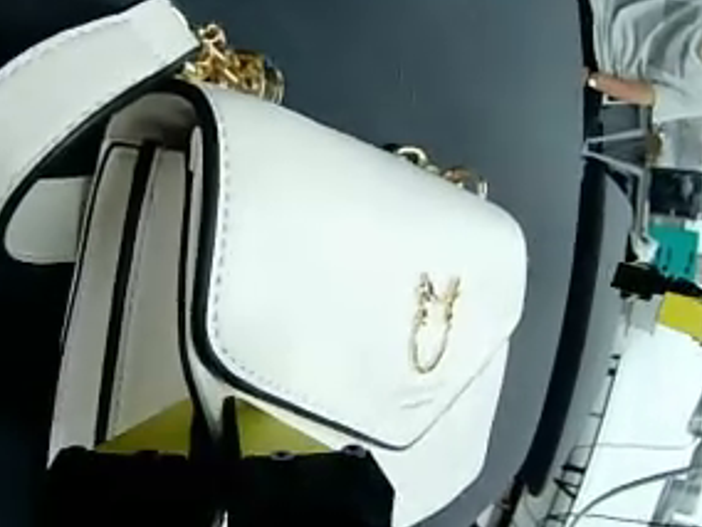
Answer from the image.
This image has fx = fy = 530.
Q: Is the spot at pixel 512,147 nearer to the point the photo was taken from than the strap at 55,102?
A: no
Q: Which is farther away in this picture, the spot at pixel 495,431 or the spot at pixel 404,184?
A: the spot at pixel 495,431
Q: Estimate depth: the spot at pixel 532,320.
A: 0.522 meters
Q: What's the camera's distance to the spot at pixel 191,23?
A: 0.135 meters
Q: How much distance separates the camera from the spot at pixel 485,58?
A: 0.326 meters
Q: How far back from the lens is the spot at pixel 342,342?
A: 0.117 meters
